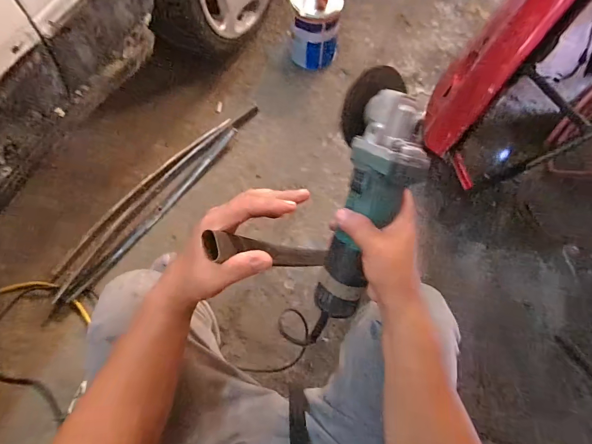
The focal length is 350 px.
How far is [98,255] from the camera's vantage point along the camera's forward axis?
38.67 inches

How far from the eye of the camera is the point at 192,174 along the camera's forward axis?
1.089 metres

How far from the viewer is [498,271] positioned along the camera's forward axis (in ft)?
3.360

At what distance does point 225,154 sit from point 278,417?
2.669 ft

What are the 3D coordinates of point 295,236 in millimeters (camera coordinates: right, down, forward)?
(-2, 43, 1057)

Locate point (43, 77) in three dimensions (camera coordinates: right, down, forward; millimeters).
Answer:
(-494, -282, 683)

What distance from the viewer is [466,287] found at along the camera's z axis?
3.449 feet

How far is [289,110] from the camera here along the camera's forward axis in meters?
1.175

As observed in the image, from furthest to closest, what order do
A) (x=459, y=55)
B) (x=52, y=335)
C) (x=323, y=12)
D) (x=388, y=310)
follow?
(x=459, y=55)
(x=323, y=12)
(x=52, y=335)
(x=388, y=310)

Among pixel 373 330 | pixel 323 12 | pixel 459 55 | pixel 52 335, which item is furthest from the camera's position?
pixel 459 55

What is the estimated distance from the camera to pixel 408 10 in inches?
55.55

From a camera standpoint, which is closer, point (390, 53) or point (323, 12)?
point (323, 12)

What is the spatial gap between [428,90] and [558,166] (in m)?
0.520

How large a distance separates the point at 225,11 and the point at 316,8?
0.273 meters

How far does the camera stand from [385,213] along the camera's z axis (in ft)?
1.214

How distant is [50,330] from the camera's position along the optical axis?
0.927 meters

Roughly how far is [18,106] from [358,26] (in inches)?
44.26

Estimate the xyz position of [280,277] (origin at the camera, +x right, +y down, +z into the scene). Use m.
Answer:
(-0.044, 0.157, 0.998)

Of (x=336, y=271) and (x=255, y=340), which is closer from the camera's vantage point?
(x=336, y=271)

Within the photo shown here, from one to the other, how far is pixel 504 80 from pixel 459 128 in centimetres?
15.4

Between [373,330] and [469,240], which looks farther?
[469,240]

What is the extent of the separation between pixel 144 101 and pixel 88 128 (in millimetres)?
191

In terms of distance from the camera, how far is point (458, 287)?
1.071 meters
